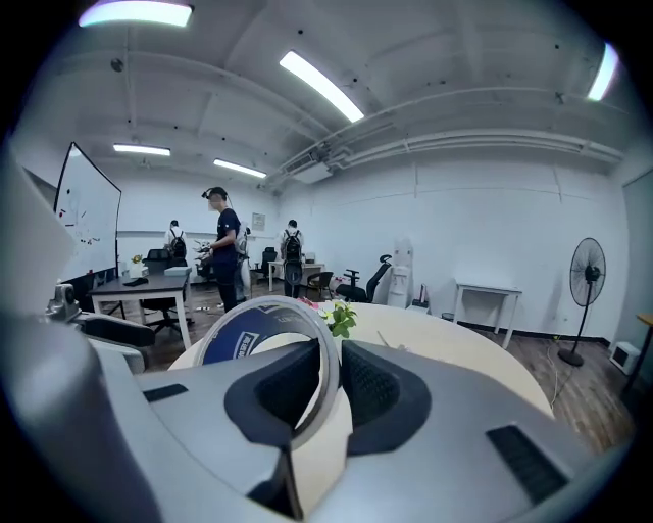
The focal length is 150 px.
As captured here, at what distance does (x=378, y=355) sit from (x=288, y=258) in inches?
106.97

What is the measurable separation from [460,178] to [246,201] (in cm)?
539.3

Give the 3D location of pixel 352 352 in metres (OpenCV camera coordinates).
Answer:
(0.013, 0.048, 0.077)

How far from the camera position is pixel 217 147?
101.99 inches

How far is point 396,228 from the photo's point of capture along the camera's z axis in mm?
2686

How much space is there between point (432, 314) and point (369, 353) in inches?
114.16

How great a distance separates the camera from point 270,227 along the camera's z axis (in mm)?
5068

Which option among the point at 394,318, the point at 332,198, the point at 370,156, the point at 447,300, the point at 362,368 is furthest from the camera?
the point at 332,198

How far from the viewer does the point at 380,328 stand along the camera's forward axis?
57.7cm

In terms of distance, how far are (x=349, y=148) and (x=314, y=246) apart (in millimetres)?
2522

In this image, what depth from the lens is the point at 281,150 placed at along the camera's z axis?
3.221 meters

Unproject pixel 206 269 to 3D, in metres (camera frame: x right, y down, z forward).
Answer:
(-3.282, 0.118, 3.511)

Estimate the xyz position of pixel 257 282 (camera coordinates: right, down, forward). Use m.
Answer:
(-2.175, 0.540, 4.443)

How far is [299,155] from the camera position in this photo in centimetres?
279.6

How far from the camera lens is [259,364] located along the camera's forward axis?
6.7 centimetres

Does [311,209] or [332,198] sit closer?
[332,198]

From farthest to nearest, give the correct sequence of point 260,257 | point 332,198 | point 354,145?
point 260,257, point 332,198, point 354,145

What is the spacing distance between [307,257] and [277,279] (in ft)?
5.400

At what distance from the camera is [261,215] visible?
477.6cm

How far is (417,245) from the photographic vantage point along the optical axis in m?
2.436

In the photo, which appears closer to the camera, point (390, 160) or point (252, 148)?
point (390, 160)

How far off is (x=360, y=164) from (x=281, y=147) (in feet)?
6.407

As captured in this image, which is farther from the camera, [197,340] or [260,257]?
[260,257]
